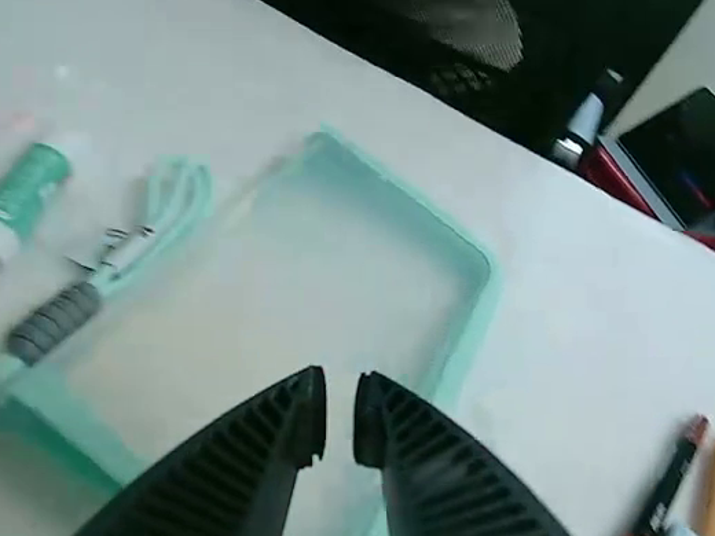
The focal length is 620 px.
Point (602,521) and point (6,297): which is further from the camera?
Answer: Point (602,521)
Let me know the depth of point (106,260).
Answer: About 10.1 inches
What's the depth of point (495,319) in this frame?
Answer: About 13.1 inches
Measured from the camera, is point (2,342) farther than point (623,235)?
Answer: No
How far does point (145,521) lie from the point of view of this shot?
Answer: About 3.4 inches
